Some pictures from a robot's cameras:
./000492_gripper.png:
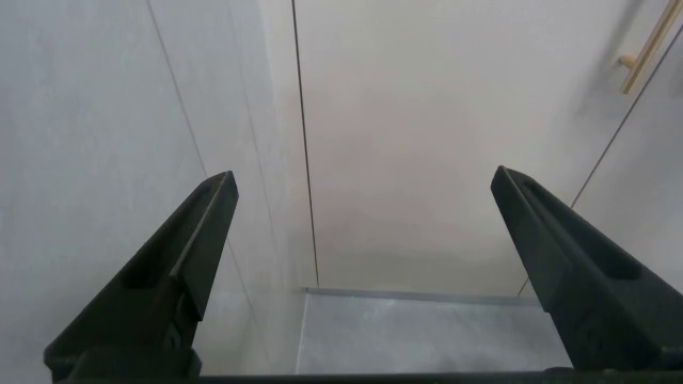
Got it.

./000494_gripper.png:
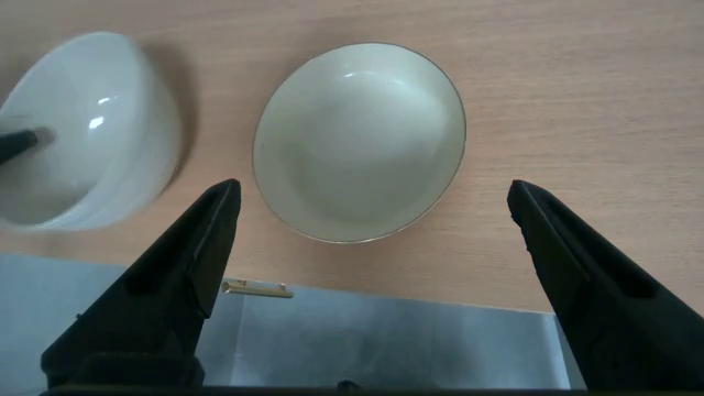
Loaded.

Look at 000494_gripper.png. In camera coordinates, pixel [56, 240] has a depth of 0.364 metres.
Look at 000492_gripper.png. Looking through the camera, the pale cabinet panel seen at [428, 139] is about 0.584 metres away.
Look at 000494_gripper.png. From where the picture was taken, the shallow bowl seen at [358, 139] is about 0.290 metres away.
